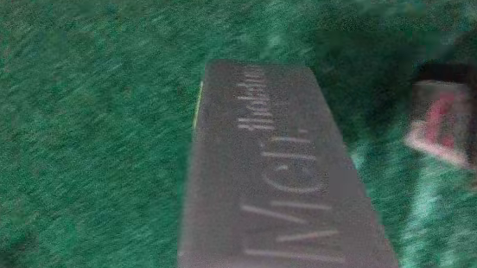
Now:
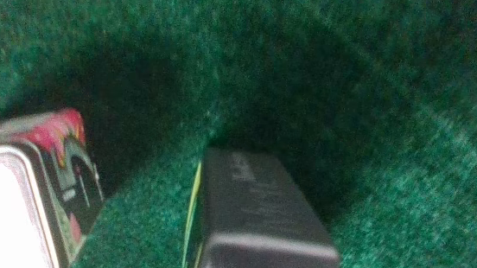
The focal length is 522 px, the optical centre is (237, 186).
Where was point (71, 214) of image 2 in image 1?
out of view
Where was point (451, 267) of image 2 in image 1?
out of view
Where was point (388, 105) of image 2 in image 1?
out of view
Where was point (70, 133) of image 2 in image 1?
out of view
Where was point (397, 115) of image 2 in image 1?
out of view
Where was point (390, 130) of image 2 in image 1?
out of view
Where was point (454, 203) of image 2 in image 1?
out of view
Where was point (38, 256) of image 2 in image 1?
out of view
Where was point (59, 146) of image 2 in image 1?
out of view
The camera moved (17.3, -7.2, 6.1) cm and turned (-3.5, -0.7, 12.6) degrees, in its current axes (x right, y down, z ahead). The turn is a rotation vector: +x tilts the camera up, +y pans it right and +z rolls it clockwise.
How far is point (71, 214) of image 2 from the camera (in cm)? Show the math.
Same point in image 1: out of view, so can't triangulate
Depth by eye ≈ 15.7 cm
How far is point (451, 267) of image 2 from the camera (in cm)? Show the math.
Same point in image 1: out of view, so can't triangulate
Depth by eye ≈ 24.2 cm
